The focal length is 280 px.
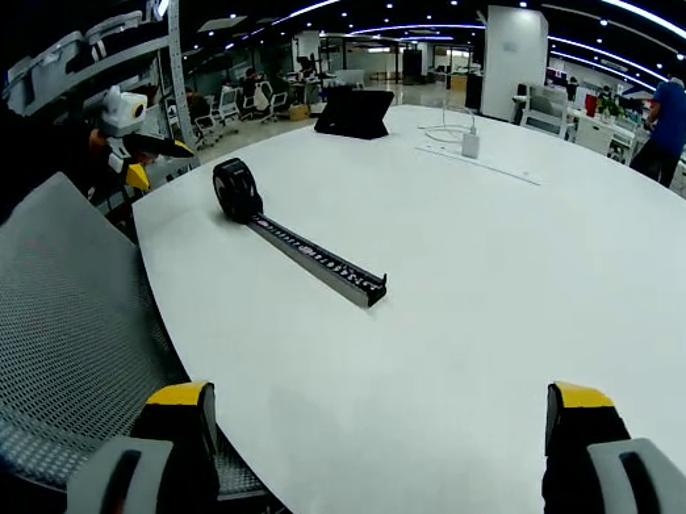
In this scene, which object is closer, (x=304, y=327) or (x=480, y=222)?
(x=304, y=327)

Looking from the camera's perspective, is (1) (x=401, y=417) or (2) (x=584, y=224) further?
(2) (x=584, y=224)

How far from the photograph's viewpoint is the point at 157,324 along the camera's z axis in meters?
0.272

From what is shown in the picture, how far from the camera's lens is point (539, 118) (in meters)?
2.142

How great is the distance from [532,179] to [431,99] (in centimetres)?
535.2

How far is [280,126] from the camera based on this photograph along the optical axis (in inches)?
161.05

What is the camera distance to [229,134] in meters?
4.163

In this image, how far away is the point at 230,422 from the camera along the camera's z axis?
172 mm

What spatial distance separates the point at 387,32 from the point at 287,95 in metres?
3.233

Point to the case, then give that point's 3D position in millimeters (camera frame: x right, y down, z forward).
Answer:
[237, 188], at (-150, -95, 366)

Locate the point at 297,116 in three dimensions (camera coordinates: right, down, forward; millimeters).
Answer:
(-838, -2432, 4383)

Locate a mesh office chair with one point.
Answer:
(47, 355)

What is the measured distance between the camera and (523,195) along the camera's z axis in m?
0.399

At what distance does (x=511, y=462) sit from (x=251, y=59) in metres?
7.095

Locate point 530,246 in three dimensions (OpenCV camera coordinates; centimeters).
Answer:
(23.4, -1.3, 29.4)

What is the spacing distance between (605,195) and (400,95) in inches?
208.94

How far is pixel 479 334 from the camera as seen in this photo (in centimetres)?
21.2

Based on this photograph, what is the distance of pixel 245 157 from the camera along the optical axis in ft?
2.209

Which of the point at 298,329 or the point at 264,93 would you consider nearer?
the point at 298,329
